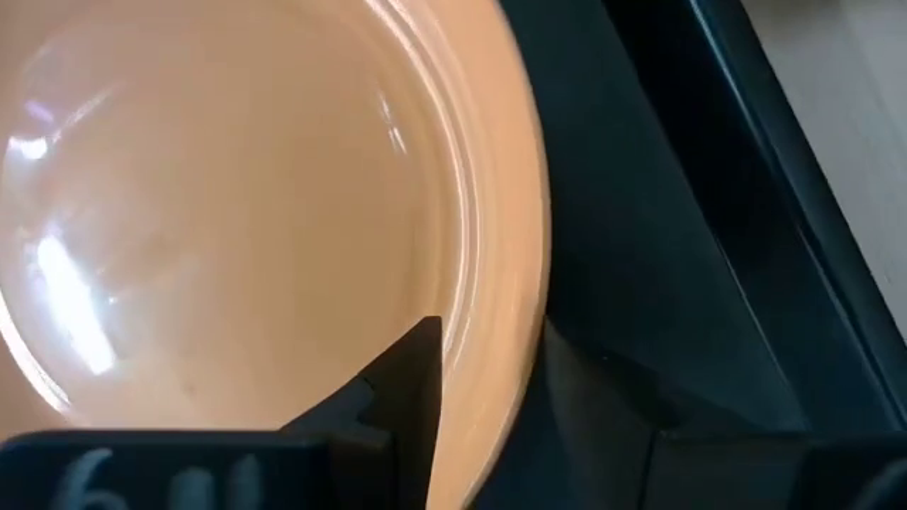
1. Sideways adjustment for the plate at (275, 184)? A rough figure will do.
7 centimeters to the left
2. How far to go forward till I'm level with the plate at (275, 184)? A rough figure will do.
about 5 centimeters
